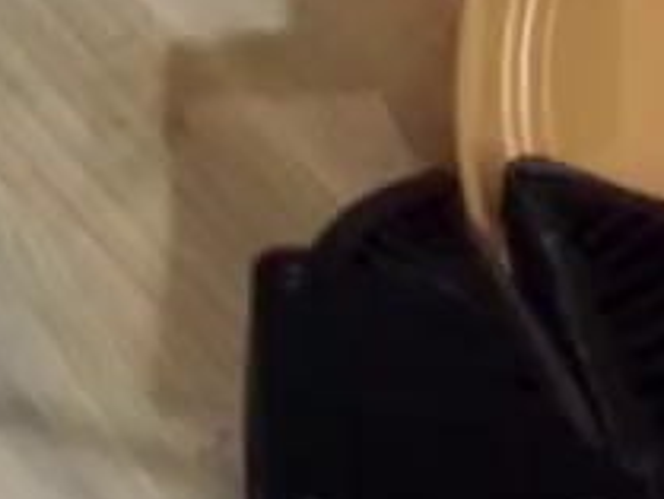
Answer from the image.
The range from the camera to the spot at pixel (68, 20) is 21.4cm.
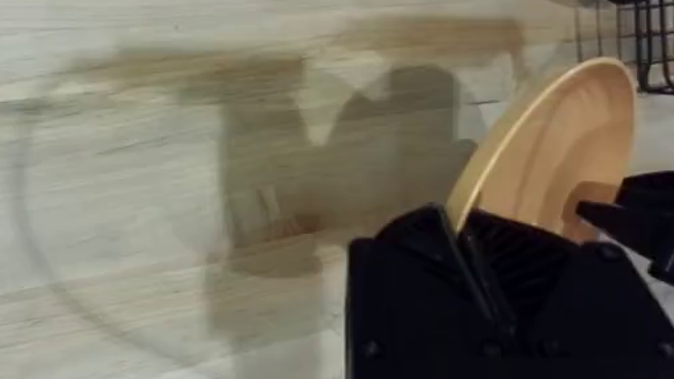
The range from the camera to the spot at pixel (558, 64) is 47.2cm.
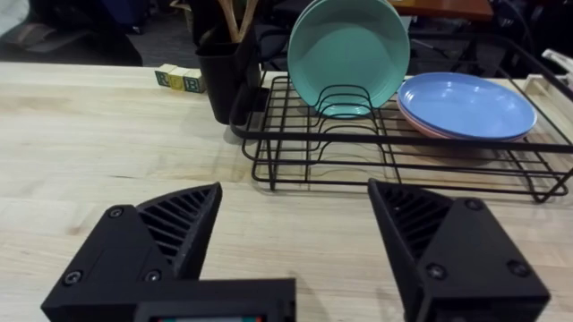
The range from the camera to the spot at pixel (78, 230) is 35.4cm.
